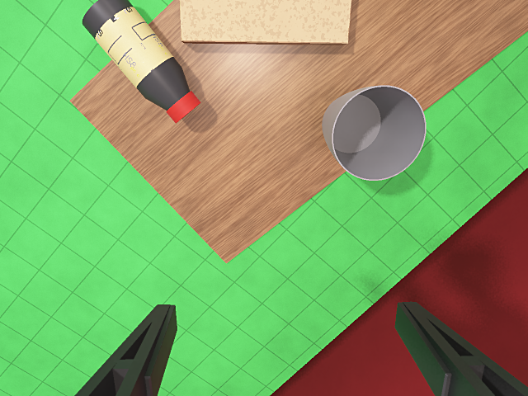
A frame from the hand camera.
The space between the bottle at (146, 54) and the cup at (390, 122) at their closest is 11.3cm.
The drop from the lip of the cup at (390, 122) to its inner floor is 7.2cm.
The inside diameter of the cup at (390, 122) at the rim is 7.3cm.
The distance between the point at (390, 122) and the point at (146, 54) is 22.4cm.
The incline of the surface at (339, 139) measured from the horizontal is 0 degrees.
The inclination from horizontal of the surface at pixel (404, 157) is 87 degrees.
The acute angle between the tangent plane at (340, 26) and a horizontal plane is 0 degrees.
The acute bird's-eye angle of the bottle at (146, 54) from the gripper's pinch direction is 53 degrees.
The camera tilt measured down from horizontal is 72 degrees.
